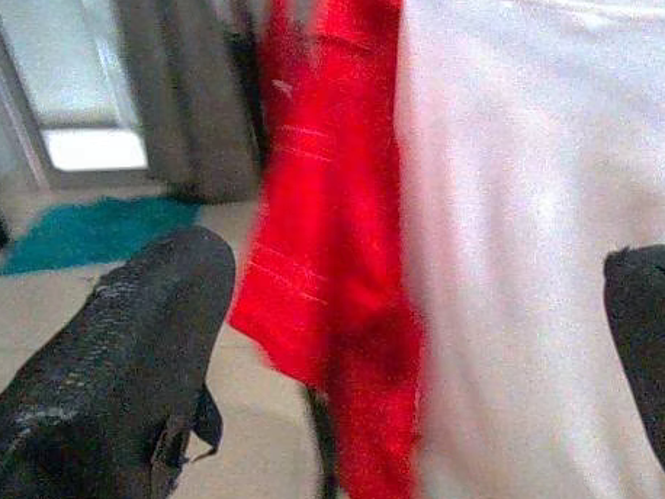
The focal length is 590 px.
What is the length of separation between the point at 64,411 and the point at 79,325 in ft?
0.038

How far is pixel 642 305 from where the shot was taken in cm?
8.6

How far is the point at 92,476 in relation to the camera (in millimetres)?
64

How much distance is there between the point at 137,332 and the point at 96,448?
13 millimetres

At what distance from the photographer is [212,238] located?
96 mm

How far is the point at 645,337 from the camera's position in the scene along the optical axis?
85 millimetres

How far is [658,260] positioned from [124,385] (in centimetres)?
7.4

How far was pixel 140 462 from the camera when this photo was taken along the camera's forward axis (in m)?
0.069

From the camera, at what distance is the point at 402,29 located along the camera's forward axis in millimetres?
391

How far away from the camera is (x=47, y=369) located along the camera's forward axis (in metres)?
0.066

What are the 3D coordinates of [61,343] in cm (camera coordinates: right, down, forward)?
(-3.0, 1.0, 6.9)

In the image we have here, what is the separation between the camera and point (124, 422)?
0.220 ft

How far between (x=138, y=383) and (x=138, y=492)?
0.012m

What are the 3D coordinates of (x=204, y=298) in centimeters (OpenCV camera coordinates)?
(-1.8, 0.7, 8.5)

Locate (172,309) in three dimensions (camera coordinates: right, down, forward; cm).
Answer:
(-2.0, 0.7, 7.6)

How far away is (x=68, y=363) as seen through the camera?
2.60 inches
